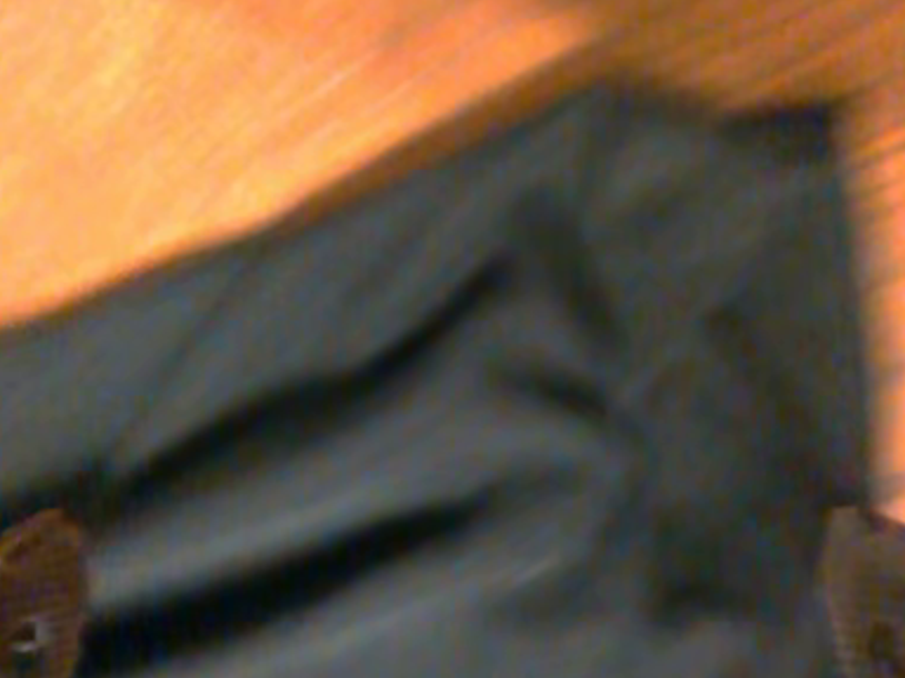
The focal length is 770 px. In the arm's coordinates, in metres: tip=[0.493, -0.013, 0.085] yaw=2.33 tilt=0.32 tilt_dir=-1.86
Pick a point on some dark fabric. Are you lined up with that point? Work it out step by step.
Dark fabric: pixel (446, 441)
Going straight down, the gripper lands at: (512, 373)
Offset right in the picture ≈ -0.016 m
Offset up in the picture ≈ -0.019 m
Picture right, in the arm's axes = (cos(yaw), sin(yaw)) = (cos(2.33), sin(2.33)) = (-0.688, 0.725)
Picture up, in the arm's axes = (-sin(yaw), cos(yaw)) = (-0.725, -0.688)
Move = offset right × picture right + offset up × picture up = -0.016 × (-0.688, 0.725) + (-0.019) × (-0.725, -0.688) = (0.025, 0.001) m
Target = tip + move = (0.493, -0.013) + (0.025, 0.001) = (0.518, -0.012) m
Length of the move = √(0.025² + 0.001²) = 0.025 m
Lined up (within 0.02 m)? 0.025 ≥ 0.02, so no
